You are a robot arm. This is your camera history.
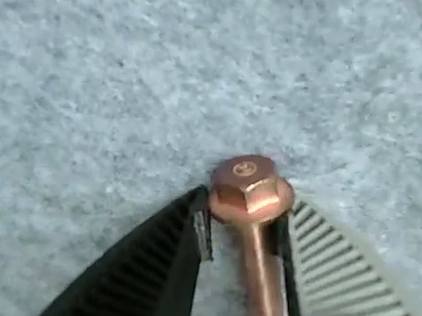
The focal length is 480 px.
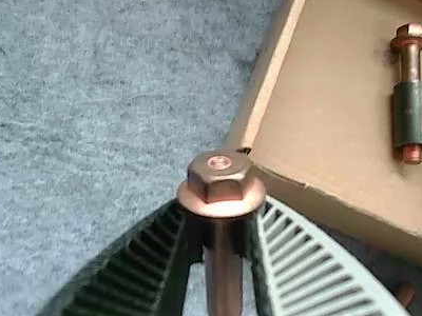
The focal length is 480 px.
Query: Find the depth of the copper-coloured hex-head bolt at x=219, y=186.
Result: 0.115 m.
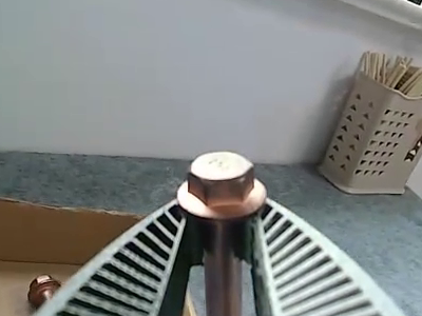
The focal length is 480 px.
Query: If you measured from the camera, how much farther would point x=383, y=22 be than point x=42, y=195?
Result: 0.188 m.
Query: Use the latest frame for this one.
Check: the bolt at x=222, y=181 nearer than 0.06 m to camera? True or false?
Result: False.
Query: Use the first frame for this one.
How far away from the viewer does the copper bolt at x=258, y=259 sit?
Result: 0.121 m.
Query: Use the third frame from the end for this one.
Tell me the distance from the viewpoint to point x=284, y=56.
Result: 0.105 m.
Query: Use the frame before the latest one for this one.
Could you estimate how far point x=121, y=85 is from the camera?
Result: 0.230 m.
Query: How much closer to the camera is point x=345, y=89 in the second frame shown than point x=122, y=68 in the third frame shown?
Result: 0.240 m.
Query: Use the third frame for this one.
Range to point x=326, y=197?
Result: 0.633 m.
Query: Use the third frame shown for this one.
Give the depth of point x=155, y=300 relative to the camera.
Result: 0.094 m.
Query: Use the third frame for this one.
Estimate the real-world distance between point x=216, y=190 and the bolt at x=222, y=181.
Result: 0.003 m.
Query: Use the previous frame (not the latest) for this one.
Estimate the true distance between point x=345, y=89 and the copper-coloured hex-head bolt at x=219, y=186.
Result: 0.159 m.
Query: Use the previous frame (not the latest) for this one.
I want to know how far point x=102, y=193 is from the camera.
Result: 0.217 m.
